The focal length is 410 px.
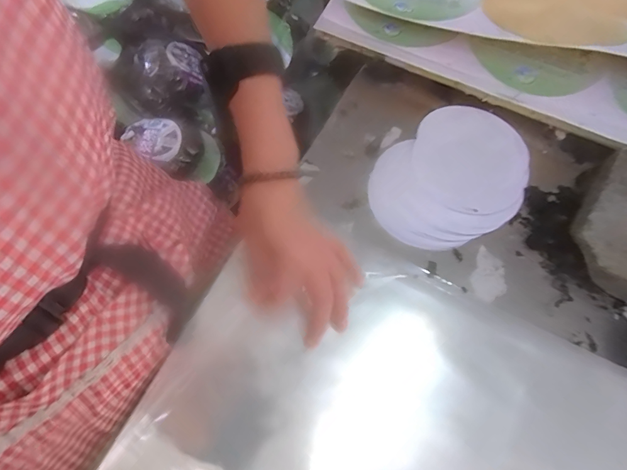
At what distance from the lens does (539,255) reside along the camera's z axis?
0.430m

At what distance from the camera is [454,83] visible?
489mm

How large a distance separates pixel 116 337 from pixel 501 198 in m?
0.391

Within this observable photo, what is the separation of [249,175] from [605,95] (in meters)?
0.410

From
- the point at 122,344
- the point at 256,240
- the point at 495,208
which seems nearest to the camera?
the point at 122,344

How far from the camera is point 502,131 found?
49.2 centimetres

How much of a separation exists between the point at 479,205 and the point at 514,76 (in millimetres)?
161

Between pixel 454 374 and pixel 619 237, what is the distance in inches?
8.00

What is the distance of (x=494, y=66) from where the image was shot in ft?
1.587

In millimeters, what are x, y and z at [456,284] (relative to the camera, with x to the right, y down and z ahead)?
(136, 48, 406)

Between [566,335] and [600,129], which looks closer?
[566,335]

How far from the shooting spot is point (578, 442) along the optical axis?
35.8 cm

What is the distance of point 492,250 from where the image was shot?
0.428 metres

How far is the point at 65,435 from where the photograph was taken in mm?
287

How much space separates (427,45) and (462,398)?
38.1 cm

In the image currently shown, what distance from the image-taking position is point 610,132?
1.521 ft

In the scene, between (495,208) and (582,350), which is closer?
(582,350)

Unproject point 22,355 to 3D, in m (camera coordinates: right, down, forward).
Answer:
(-0.191, 0.079, 0.247)

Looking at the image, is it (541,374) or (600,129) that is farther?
(600,129)

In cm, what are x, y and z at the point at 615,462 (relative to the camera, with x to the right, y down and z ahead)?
(24.0, 18.2, 35.2)

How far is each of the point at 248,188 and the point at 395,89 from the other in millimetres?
288

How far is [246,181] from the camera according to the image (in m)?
0.317

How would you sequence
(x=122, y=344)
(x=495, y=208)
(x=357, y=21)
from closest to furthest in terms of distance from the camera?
(x=122, y=344)
(x=495, y=208)
(x=357, y=21)
